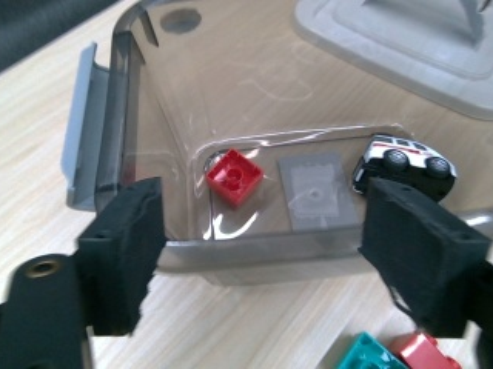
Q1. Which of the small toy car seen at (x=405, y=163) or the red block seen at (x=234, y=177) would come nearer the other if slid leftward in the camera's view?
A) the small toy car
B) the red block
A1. A)

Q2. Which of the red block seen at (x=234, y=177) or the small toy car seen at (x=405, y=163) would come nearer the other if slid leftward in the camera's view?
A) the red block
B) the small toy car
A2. B)

